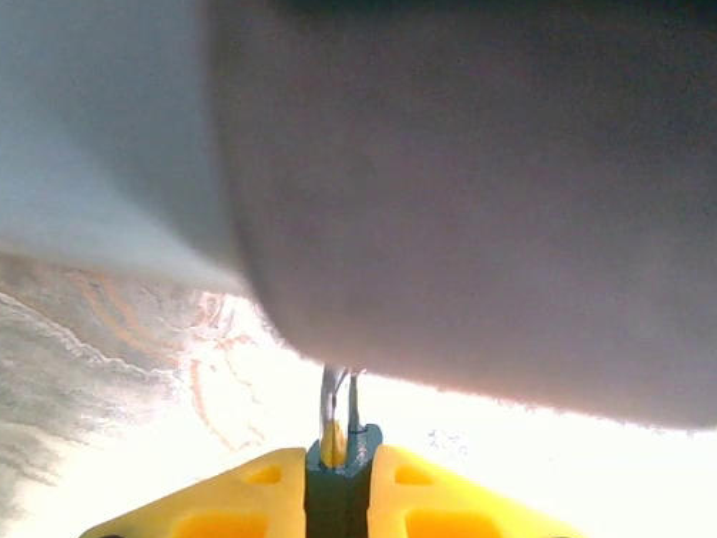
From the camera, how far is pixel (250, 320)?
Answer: Maybe 0.172 m.
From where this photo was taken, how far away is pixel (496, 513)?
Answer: I'd estimate 0.070 m.
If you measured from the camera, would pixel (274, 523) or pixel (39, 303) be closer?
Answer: Pixel (274, 523) is closest.
